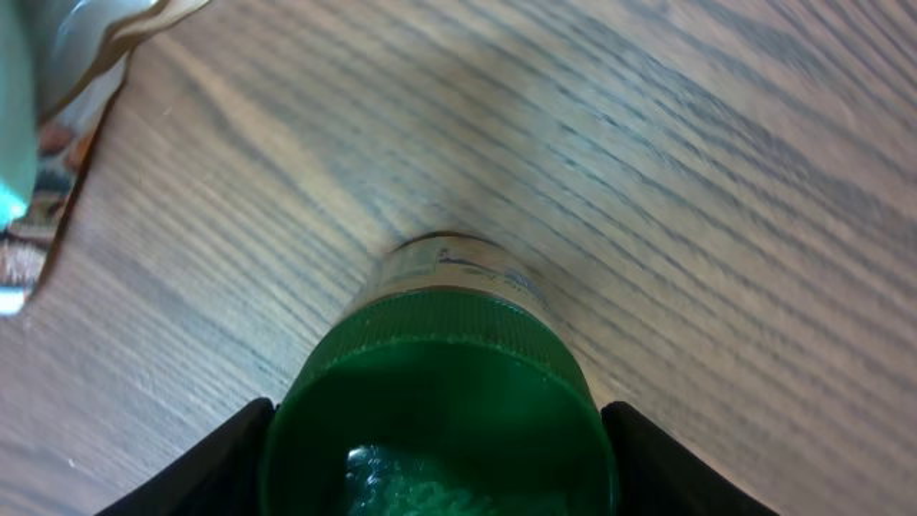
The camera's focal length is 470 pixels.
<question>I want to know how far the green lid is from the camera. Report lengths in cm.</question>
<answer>7.7 cm</answer>
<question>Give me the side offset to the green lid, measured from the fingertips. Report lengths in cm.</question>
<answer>0.2 cm left</answer>
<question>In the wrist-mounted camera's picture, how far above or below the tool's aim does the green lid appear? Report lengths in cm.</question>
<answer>2.1 cm up</answer>
